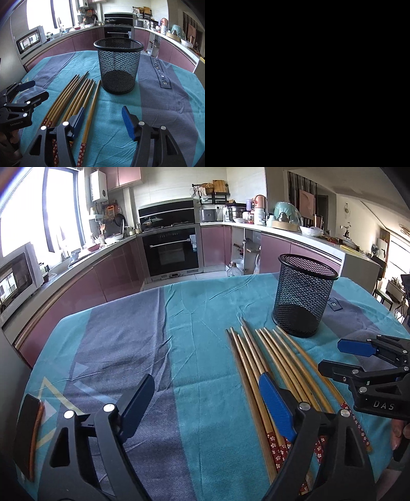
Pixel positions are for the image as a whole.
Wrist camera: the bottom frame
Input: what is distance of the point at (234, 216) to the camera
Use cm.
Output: About 160 centimetres.
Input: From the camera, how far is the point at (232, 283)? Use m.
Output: About 0.32 metres.
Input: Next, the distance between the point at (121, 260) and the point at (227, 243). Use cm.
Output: About 148 centimetres.
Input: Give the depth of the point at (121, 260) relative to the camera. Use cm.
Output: About 126 centimetres.
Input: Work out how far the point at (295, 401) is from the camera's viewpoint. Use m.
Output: About 0.07 metres.
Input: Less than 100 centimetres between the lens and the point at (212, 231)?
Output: No.
